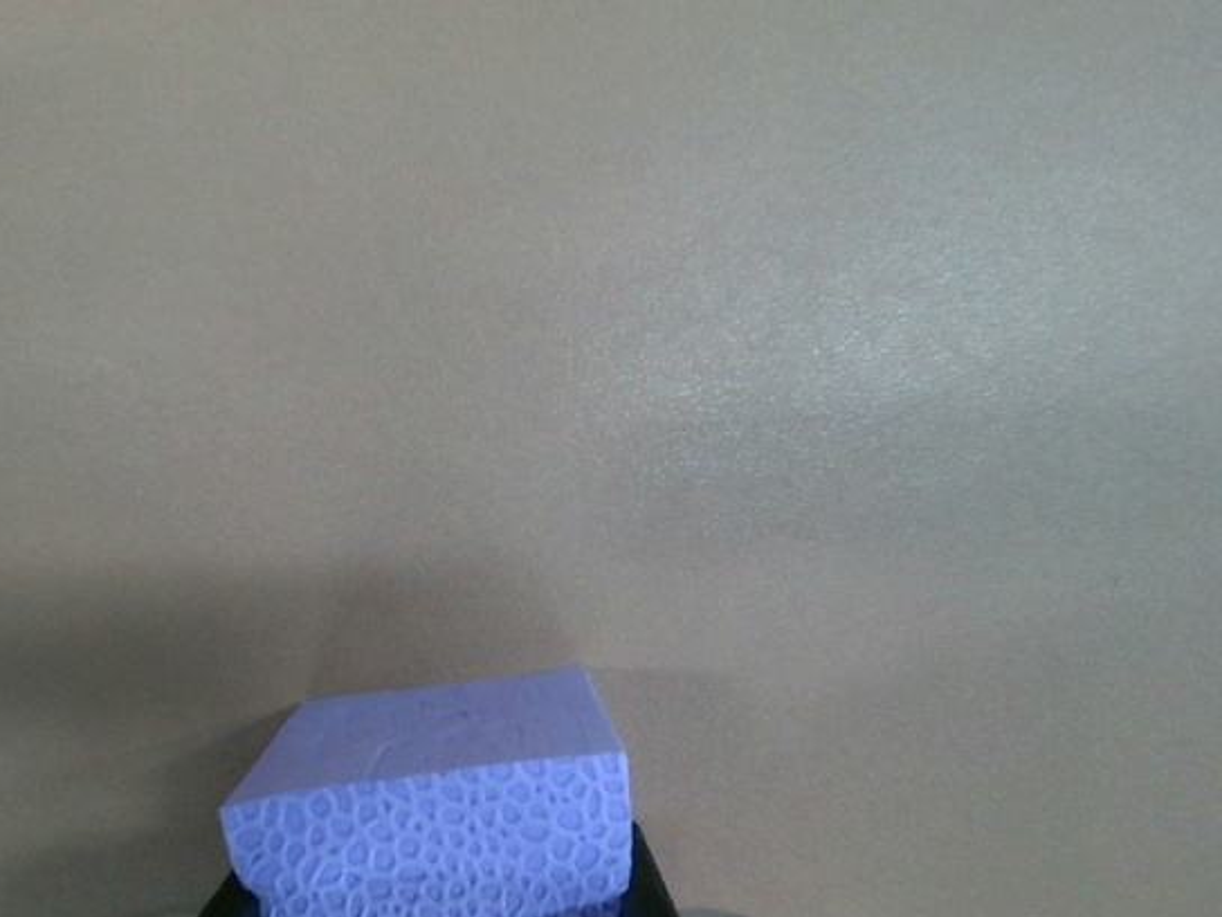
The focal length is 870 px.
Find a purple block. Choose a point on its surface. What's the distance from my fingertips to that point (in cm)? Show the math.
Where the fingertips would meet: pixel (451, 859), depth ≈ 16.4 cm
Purple block: pixel (430, 841), depth ≈ 12.3 cm
Forward = object depth - fingertip depth = 12.3 - 16.4 = -4.1 cm
Right of the fingertips ≈ 0.0 cm
Down from the fingertips ≈ -1.8 cm
Straight-line distance = √(forward² + right² + down²) = √((-4.1)² + 0.0² + (-1.8)²) = 4.5 cm
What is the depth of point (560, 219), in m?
0.179
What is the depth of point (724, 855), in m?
0.185
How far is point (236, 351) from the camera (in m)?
0.179
